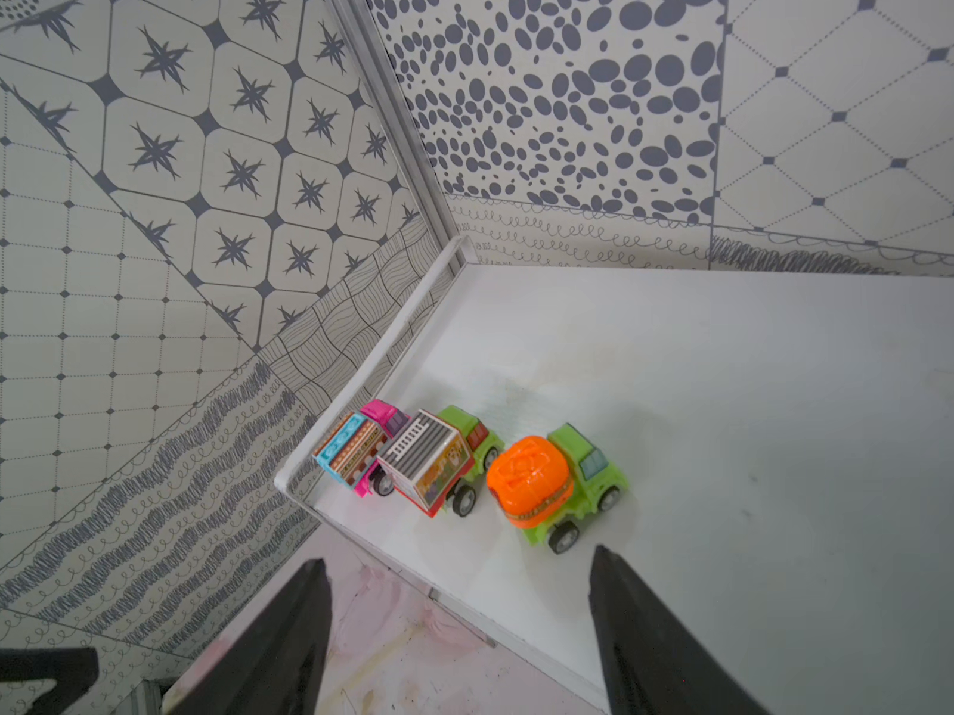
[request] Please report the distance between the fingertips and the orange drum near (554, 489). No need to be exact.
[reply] It measures 6 centimetres.
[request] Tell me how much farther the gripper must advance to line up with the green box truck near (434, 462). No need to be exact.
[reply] Still 6 centimetres.
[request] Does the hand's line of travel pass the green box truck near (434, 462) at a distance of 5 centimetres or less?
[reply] yes
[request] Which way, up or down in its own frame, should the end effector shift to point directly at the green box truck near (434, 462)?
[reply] The gripper should go down.
